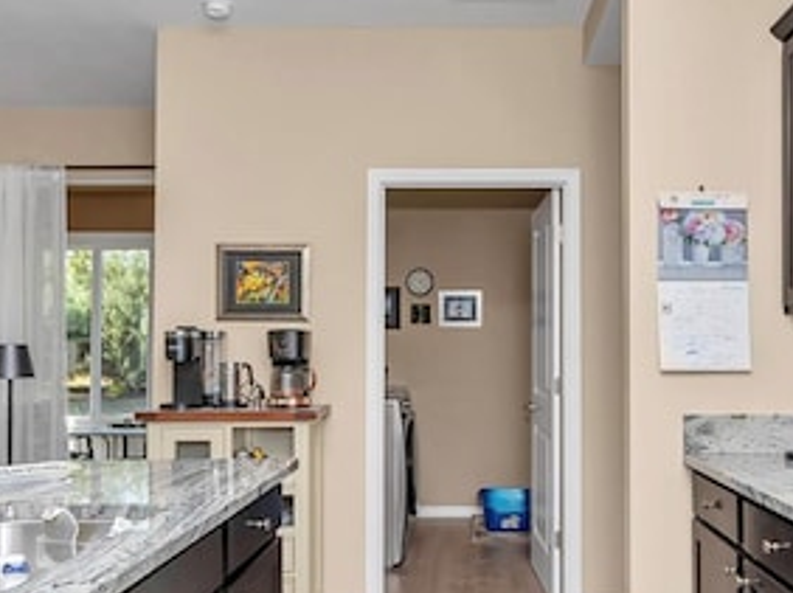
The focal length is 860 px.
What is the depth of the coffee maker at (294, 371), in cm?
386.1
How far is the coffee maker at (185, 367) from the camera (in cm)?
385.2
